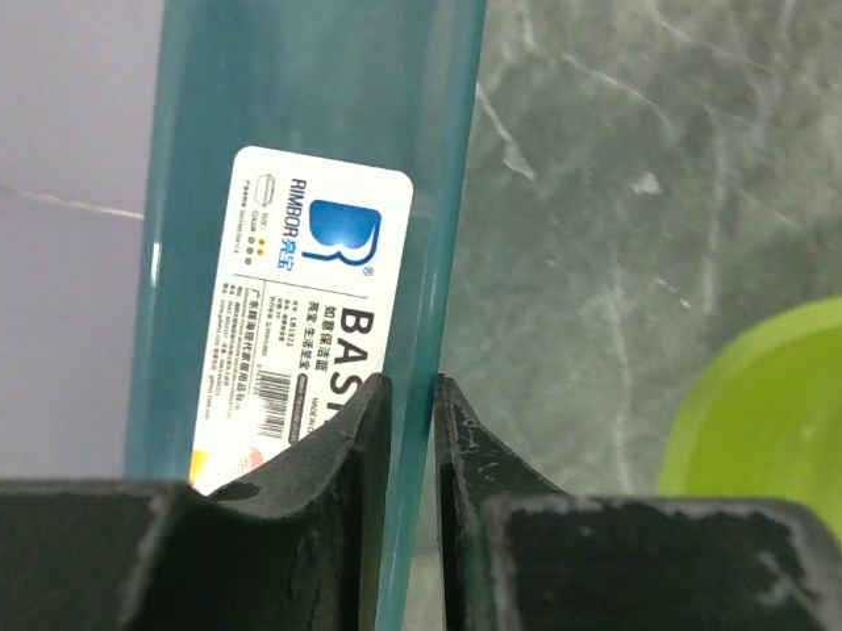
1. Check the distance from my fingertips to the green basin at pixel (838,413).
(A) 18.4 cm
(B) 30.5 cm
A
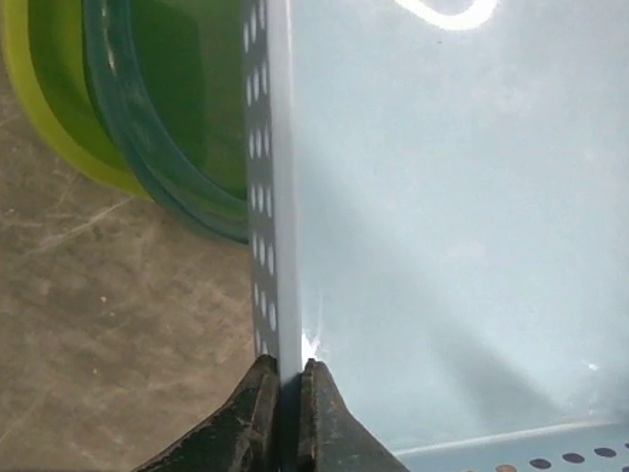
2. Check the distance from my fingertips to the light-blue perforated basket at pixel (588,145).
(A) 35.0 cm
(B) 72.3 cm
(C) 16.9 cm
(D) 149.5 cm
C
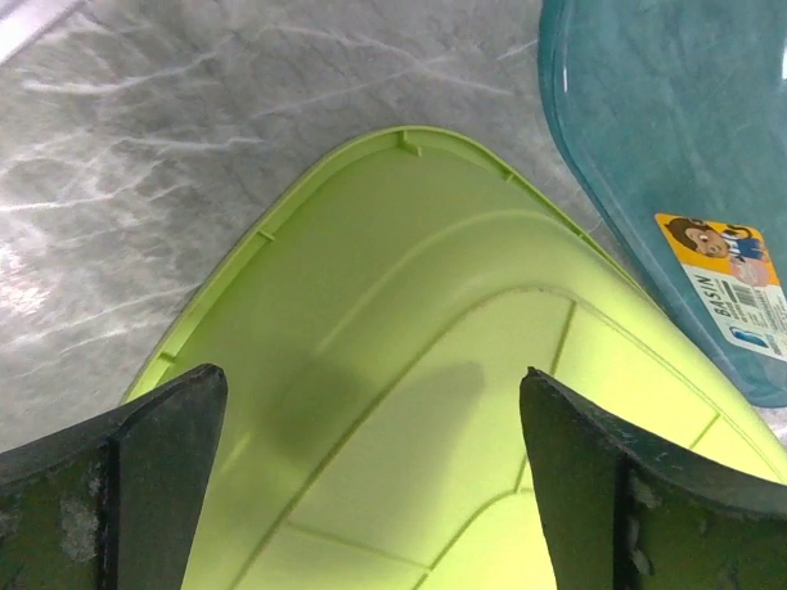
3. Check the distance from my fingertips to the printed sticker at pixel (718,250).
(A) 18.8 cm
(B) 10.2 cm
A
